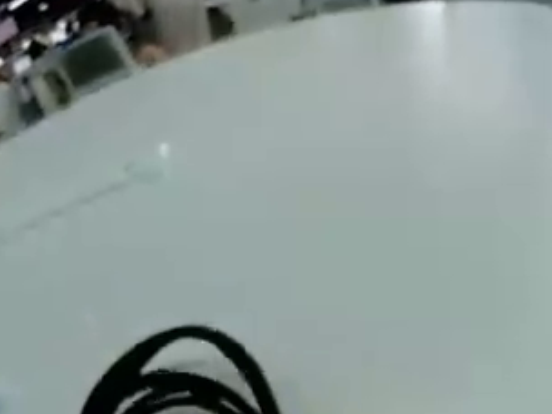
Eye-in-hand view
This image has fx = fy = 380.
How distant is the spot at <523, 182> from the spot at <549, 207>? [m]
0.027
How distant is the spot at <113, 186> from the spot at <551, 89>? [m]
0.453
How distant is the spot at <240, 222> from the spot at <474, 398>? [m]
0.170
depth check: the spot at <523, 182> beyond the spot at <11, 59>? (yes/no)
No
Does the spot at <474, 398> lie farther from the camera than the spot at <551, 89>? (yes/no)
No
Estimate the distance from the camera to the spot at <549, 207>. [m]
0.187
